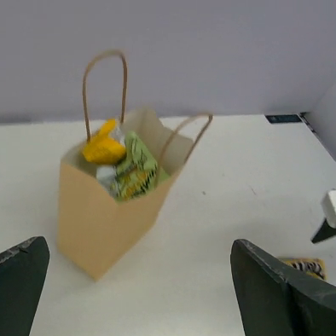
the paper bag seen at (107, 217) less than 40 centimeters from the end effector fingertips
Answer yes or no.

Yes

